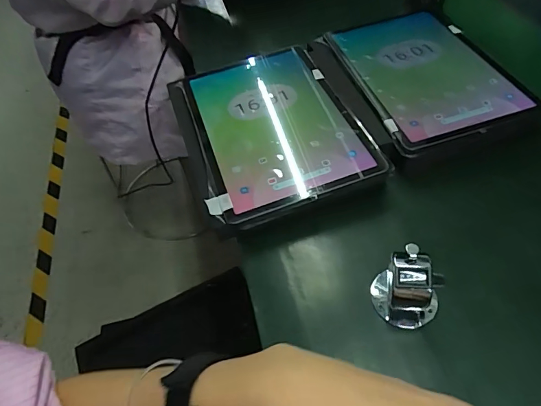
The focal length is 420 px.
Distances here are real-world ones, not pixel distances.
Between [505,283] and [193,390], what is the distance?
0.29 m

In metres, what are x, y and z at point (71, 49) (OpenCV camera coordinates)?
(-0.418, -0.325, 0.886)

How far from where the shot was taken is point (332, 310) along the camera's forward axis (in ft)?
1.22

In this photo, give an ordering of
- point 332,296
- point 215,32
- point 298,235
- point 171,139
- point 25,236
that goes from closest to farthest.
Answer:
point 332,296, point 298,235, point 215,32, point 171,139, point 25,236

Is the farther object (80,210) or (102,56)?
(80,210)

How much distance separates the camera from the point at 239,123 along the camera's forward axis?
0.48 m

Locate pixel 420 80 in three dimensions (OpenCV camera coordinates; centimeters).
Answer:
(18.1, -14.8, 48.6)

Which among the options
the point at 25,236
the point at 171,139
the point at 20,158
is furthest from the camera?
the point at 20,158

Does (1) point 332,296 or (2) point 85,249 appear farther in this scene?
(2) point 85,249

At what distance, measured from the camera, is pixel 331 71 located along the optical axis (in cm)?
52.2

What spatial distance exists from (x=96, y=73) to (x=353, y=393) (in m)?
0.86

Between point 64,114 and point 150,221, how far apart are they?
0.97 metres

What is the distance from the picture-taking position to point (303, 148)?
1.434ft

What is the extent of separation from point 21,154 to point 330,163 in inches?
72.82

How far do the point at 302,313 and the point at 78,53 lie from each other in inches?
30.89

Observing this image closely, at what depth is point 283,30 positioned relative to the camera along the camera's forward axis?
916 millimetres

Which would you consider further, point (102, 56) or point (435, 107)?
point (102, 56)

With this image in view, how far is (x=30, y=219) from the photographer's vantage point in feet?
5.41

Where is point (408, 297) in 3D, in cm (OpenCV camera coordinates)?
(10.8, 7.3, 32.3)

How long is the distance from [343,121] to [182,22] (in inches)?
22.55

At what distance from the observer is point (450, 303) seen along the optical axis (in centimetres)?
38.8

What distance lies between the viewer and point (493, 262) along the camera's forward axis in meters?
0.39

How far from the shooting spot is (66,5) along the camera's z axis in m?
0.82
